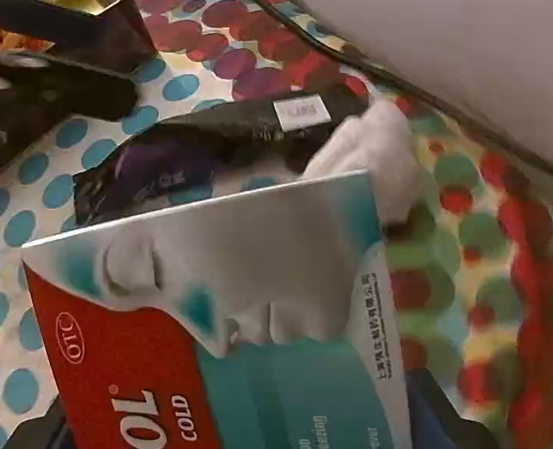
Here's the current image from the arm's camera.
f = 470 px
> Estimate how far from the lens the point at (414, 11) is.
23.0 centimetres.
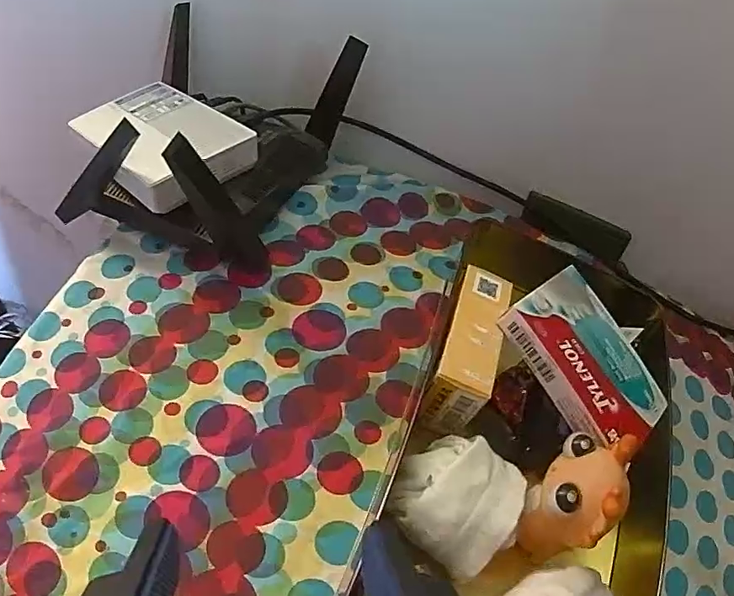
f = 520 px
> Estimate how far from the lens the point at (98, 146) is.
32.0 centimetres.
